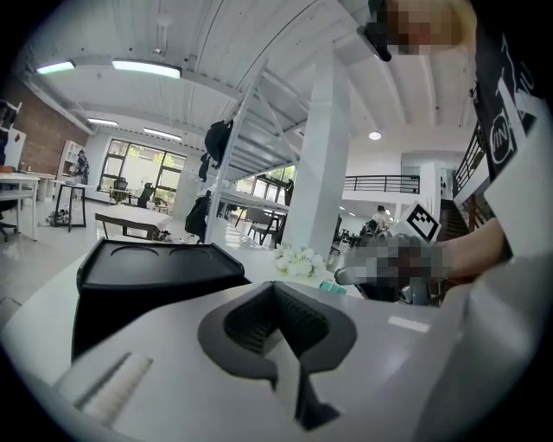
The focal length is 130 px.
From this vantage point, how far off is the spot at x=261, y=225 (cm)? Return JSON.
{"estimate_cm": 185.9}

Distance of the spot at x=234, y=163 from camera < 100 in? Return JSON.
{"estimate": true}

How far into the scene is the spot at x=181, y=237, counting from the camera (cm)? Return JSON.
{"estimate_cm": 247.7}

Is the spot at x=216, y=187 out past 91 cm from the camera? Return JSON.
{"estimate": false}

